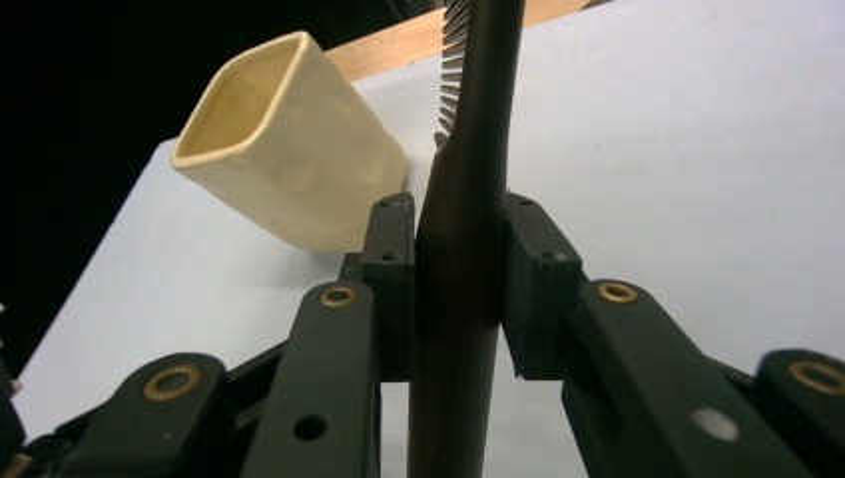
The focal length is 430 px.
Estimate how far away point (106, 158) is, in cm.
103.9
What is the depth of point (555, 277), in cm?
7.7
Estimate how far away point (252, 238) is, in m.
0.362
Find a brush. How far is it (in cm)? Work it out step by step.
Position in the image: (463, 247)
Edge pixels: (417, 235), (506, 241)
Size in the image = sqrt((506 - 417)**2 + (241 - 235)**2) = 89 px
Physical size ~ 1.9 cm
Depth = focal length * physical size / size in the image = 430 * 1.9 / 89 = 9.2 cm
